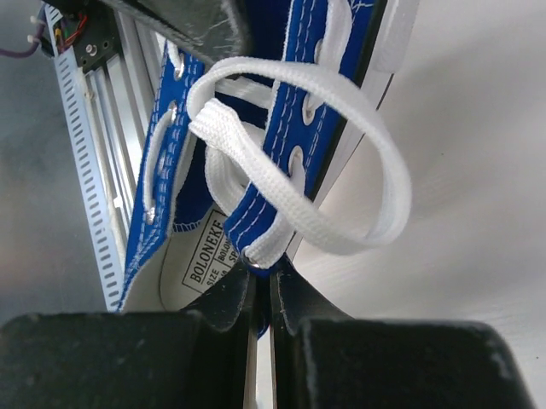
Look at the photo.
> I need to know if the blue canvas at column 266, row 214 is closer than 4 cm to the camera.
No.
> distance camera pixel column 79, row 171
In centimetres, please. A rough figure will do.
Roughly 42 cm from the viewpoint.
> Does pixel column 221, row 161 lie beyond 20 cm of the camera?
No.
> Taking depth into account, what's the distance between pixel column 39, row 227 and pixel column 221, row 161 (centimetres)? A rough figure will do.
46 cm or so.
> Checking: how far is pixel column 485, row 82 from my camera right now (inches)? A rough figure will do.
9 in, roughly.
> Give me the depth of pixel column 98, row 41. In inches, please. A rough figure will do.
Estimated at 16 in.
